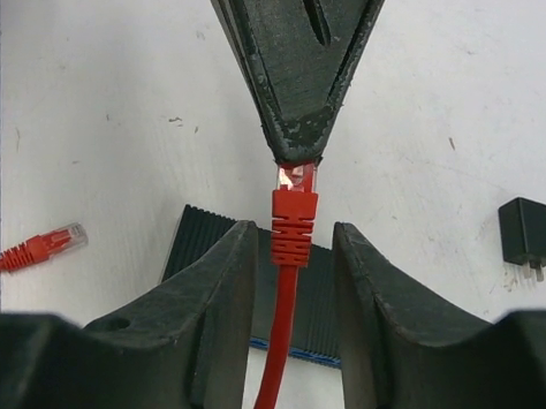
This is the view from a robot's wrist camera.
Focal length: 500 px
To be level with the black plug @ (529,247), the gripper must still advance 12.0 cm.
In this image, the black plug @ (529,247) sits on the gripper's right.
